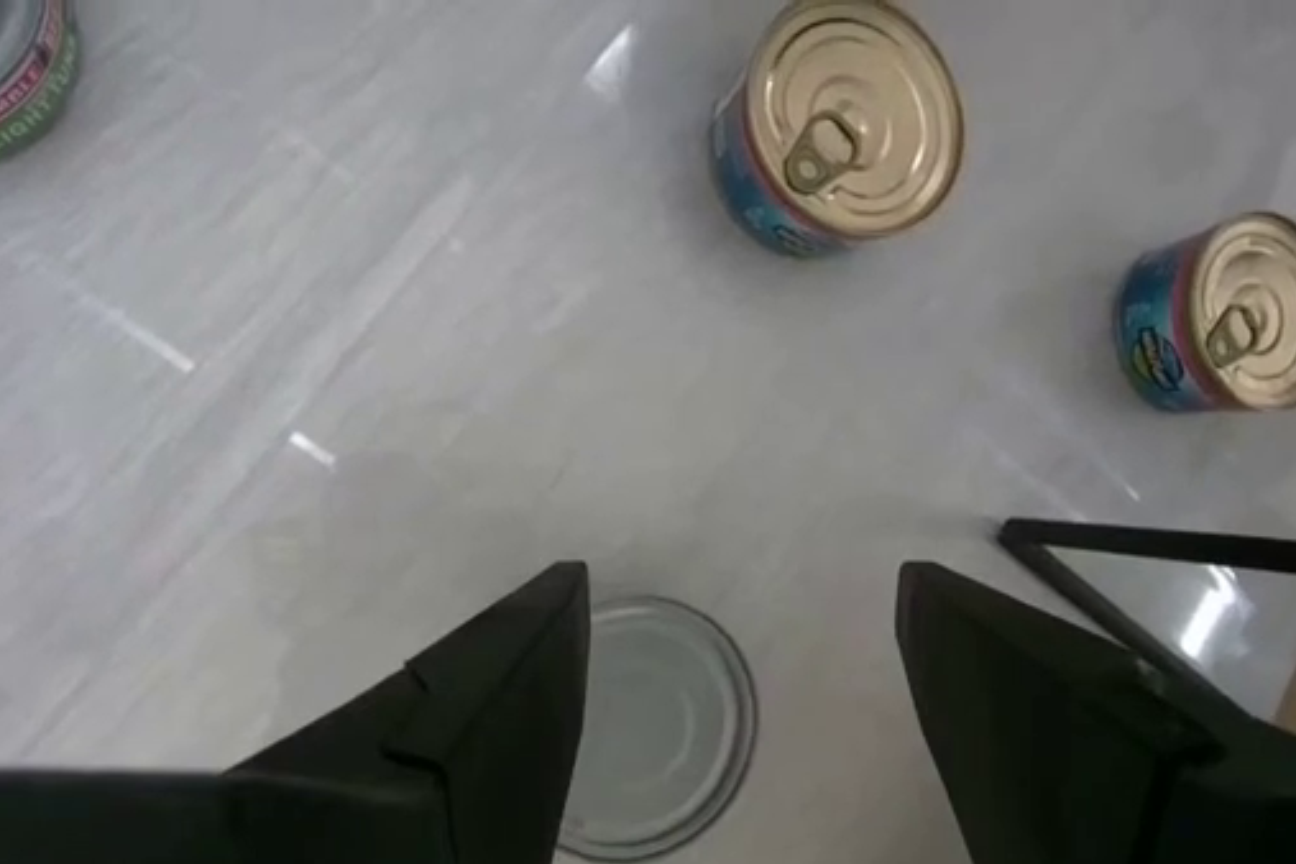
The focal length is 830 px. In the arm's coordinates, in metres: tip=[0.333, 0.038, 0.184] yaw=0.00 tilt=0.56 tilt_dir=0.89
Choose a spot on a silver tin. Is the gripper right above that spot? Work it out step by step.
Silver tin: pixel (650, 757)
Where the gripper would land: (499, 565)
Offset right in the picture ≈ 0.043 m
Offset up in the picture ≈ -0.061 m
Picture right, in the arm's axes = (cos(yaw), sin(yaw)) = (cos(0.00), sin(0.00)) = (1.000, 0.000)
Picture up, in the arm's axes = (-sin(yaw), cos(yaw)) = (0.000, 1.000)
Move = offset right × picture right + offset up × picture up = 0.043 × (1.000, 0.000) + (-0.061) × (0.000, 1.000) = (0.043, -0.061) m
Goal = tip + move = (0.333, 0.038) + (0.043, -0.061) = (0.376, -0.023) m
Length of the move = √(0.043² + (-0.061)²) = 0.075 m
Lined up (within 0.02 m)? 0.075 ≥ 0.02, so no
